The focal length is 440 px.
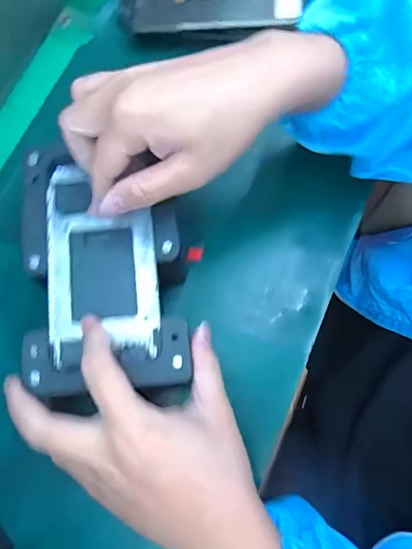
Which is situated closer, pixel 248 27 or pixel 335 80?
pixel 335 80

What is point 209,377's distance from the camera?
28.5cm

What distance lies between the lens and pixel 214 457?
0.820 feet

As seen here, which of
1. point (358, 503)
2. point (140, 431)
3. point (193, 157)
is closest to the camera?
point (140, 431)

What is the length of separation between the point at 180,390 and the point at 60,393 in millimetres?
79

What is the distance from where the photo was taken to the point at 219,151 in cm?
27.5

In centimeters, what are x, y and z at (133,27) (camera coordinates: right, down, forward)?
(-6.8, -22.9, 43.3)

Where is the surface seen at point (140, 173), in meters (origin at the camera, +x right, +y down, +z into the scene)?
(-0.040, -0.061, 0.279)

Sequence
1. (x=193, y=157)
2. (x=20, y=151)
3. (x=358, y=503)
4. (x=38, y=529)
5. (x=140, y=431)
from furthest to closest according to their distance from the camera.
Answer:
(x=20, y=151), (x=358, y=503), (x=38, y=529), (x=193, y=157), (x=140, y=431)

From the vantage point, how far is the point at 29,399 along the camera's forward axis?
269 mm

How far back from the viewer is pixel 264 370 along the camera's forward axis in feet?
1.145

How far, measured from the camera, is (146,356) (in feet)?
0.947

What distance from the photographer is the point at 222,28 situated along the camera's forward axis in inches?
16.80

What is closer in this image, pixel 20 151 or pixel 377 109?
pixel 377 109

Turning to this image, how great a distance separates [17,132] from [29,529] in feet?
1.106

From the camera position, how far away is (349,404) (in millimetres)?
485

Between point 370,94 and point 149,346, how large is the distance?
0.698 ft

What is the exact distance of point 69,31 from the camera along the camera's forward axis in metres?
0.460

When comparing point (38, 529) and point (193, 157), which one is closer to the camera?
point (193, 157)

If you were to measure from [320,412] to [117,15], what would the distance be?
458 mm

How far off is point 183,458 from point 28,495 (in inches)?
6.29

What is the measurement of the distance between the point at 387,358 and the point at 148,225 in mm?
328

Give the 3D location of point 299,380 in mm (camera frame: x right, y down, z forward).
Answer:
(74, 85, 343)
